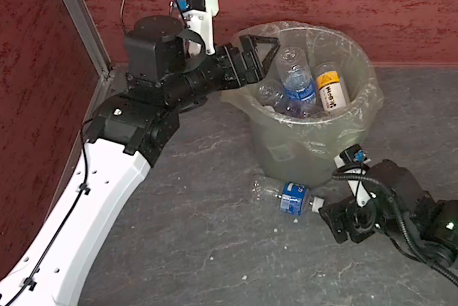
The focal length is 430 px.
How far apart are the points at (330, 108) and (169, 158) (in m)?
0.425
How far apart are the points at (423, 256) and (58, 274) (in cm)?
42.1
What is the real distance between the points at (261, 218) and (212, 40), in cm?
48.6
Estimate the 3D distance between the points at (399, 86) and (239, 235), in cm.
59.8
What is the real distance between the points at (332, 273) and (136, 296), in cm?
39.1
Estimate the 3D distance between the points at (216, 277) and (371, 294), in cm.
31.2
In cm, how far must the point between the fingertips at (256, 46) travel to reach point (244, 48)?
9.2
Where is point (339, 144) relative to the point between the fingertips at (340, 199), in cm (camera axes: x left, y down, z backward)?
0.0, -10.0, -1.7
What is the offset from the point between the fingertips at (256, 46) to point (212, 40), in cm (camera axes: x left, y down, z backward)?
5.3, 0.5, 9.1
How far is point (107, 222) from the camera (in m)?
0.464
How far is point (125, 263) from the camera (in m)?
0.888
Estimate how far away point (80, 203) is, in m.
0.444
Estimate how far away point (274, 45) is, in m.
0.650
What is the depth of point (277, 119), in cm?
75.9
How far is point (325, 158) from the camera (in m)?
0.804
